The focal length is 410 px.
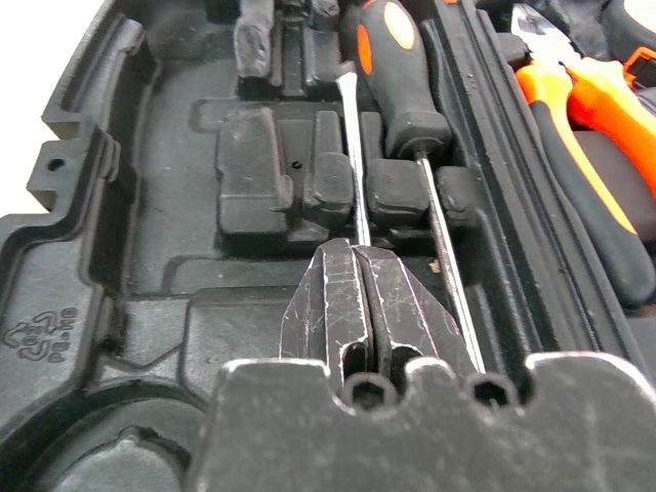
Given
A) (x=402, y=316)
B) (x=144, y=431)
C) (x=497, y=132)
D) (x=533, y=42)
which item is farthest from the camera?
(x=533, y=42)

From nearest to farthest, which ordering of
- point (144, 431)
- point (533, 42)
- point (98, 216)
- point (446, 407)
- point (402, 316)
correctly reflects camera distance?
1. point (446, 407)
2. point (402, 316)
3. point (144, 431)
4. point (98, 216)
5. point (533, 42)

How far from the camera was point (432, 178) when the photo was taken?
0.134m

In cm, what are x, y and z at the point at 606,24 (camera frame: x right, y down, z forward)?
(12.5, -9.8, 18.2)

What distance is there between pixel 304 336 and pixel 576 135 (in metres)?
0.141

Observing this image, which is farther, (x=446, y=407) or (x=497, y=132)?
(x=497, y=132)

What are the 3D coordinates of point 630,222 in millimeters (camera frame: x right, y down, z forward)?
(99, -6, 132)

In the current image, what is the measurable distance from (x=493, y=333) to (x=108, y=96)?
0.147m

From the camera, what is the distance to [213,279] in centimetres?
12.8

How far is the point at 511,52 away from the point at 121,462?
0.195m

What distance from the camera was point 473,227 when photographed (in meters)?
0.128

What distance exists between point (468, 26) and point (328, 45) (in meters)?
0.059

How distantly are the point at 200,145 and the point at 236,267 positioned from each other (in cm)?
5.5

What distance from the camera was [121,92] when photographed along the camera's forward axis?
0.150 m

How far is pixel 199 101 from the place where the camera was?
0.551 ft

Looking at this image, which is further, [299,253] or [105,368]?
[299,253]

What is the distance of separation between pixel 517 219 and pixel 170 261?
10.6 centimetres

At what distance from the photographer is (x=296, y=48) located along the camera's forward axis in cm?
18.2

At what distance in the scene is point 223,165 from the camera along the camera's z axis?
0.429 ft

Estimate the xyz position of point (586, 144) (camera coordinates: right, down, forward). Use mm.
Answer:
(97, -36, 150)

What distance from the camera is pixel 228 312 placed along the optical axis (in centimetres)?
10.5

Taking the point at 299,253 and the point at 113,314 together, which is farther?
the point at 299,253

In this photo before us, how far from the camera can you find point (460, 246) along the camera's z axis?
0.131 meters
